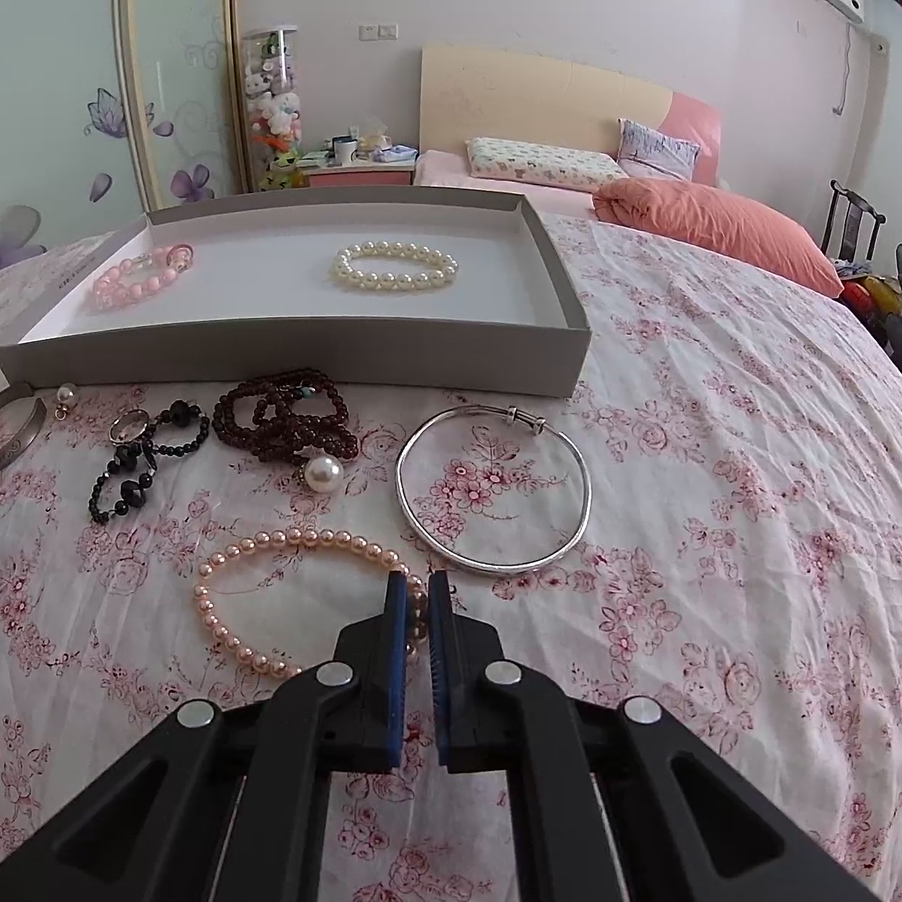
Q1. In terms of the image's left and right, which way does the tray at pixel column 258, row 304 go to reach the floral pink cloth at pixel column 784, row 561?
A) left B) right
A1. B)

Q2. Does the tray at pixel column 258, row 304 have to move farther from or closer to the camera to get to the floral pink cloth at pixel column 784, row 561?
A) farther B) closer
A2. B)

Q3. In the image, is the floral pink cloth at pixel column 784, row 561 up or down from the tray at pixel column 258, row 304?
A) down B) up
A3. A)

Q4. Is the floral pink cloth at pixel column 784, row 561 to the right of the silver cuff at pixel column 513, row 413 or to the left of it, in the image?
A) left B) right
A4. B)

